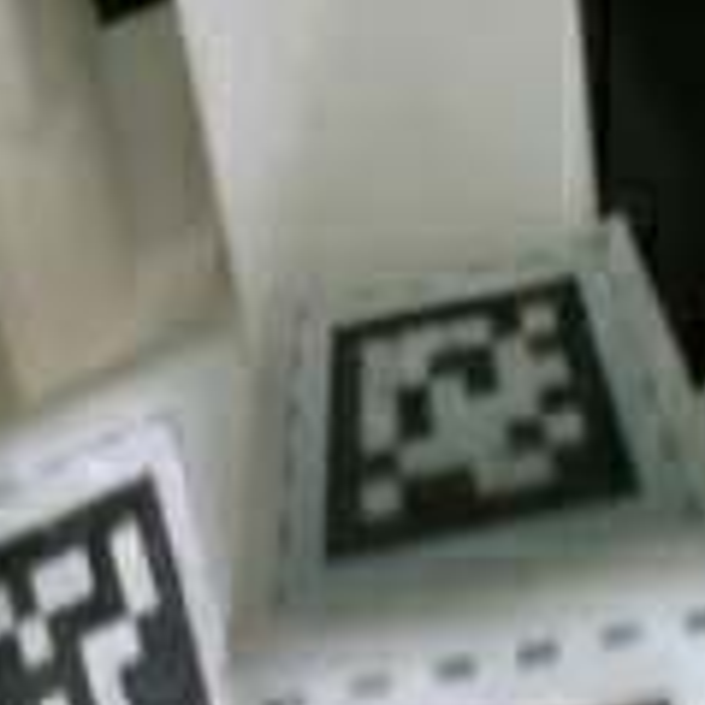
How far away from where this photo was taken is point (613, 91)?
0.174 metres

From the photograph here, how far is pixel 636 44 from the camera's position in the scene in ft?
0.563

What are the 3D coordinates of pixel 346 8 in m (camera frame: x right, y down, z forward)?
(-0.001, -0.018, 0.088)

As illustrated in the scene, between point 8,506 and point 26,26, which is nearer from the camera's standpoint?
point 8,506

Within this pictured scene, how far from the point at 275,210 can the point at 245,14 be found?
0.011m

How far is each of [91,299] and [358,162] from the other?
52 mm

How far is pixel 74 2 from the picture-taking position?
0.142 m

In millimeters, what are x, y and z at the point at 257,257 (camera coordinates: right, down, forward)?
(-9, -5, 92)

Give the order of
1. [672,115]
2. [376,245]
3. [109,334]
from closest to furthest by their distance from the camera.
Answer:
[376,245] → [109,334] → [672,115]

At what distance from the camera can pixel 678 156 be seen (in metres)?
0.176

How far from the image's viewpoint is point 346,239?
91mm

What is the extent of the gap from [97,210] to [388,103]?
0.057 metres

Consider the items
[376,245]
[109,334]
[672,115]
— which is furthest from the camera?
[672,115]

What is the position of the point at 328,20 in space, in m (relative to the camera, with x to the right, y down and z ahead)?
(-0.002, -0.017, 0.088)

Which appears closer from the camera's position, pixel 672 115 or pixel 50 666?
pixel 50 666

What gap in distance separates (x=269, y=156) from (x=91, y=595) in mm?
37

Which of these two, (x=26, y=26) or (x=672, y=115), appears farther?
(x=672, y=115)

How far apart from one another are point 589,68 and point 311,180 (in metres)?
0.098

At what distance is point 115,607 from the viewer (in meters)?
0.106

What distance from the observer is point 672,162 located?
0.579 feet

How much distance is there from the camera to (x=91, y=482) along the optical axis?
0.341ft

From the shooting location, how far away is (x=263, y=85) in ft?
0.293

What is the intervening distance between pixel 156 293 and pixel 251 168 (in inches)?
1.71
